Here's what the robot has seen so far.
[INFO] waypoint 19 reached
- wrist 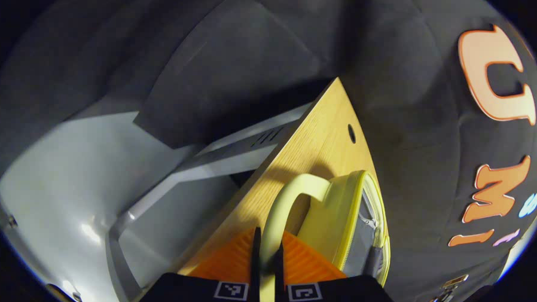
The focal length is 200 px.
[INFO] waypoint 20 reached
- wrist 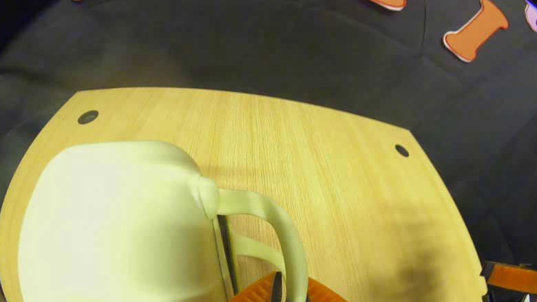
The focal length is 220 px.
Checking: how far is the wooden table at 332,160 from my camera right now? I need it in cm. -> I'd estimate 41.7 cm.
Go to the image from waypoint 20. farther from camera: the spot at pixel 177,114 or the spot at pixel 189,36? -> Looks like the spot at pixel 177,114.
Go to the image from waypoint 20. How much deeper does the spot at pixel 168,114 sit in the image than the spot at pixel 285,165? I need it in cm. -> That's about 9.8 cm.
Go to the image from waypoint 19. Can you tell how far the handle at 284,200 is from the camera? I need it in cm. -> That's 13.3 cm.
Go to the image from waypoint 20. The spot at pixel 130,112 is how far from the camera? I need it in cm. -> That's 48.6 cm.
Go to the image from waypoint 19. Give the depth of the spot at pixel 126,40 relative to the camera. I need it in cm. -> Maybe 28.7 cm.
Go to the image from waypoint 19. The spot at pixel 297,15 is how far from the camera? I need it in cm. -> Roughly 37.8 cm.
